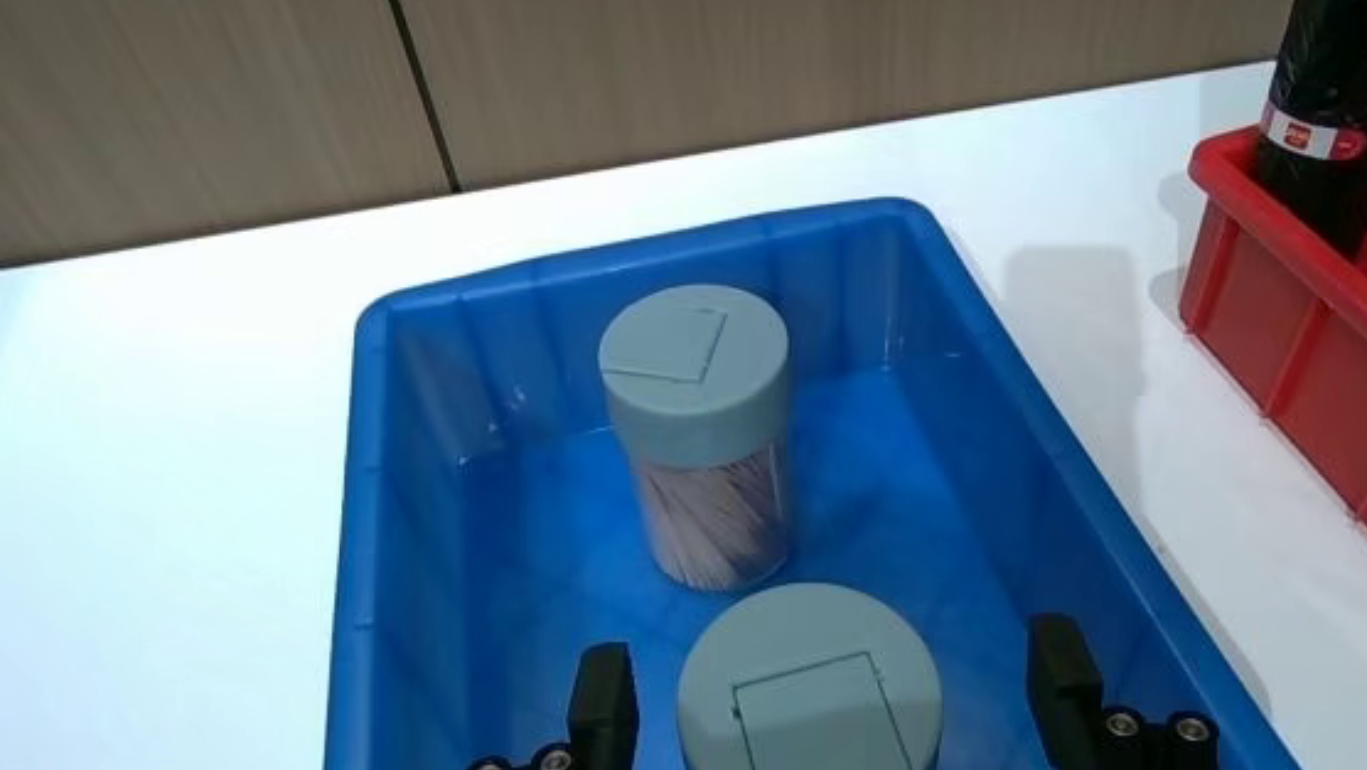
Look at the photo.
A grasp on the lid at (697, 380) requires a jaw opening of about 4.4 cm.
